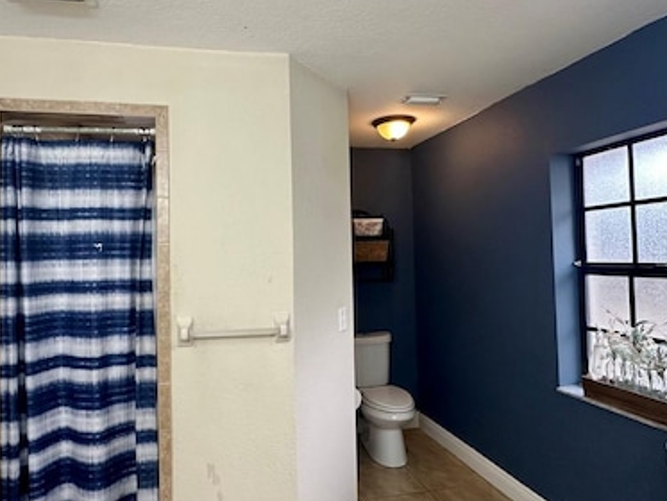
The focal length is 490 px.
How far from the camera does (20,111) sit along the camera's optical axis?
176 cm

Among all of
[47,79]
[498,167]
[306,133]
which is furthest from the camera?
[498,167]

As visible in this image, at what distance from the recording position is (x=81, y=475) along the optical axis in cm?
200

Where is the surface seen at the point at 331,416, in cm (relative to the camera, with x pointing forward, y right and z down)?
(239, -3, 80)

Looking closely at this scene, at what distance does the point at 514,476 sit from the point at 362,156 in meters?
2.44

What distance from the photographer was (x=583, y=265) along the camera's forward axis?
2.62m

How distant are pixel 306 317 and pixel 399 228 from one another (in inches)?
81.2

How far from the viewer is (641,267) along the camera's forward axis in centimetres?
231

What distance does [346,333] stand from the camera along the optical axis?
8.37ft

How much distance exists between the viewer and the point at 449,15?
1.82 metres

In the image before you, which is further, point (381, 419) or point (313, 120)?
point (381, 419)

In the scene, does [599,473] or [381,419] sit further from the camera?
[381,419]

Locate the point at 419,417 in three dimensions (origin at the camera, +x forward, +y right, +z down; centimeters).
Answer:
(404, 65, 133)

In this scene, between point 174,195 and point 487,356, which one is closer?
point 174,195

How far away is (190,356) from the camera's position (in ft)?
6.31

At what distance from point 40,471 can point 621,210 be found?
9.21ft

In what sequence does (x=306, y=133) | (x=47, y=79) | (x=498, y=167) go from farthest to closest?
(x=498, y=167), (x=306, y=133), (x=47, y=79)

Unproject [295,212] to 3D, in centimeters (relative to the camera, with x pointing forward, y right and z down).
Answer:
(211, -18, -17)

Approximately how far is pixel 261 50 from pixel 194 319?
1.15m

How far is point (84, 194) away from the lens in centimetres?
195

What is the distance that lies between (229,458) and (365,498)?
123cm

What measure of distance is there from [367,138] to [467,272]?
1208 millimetres

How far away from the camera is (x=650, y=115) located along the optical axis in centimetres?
204
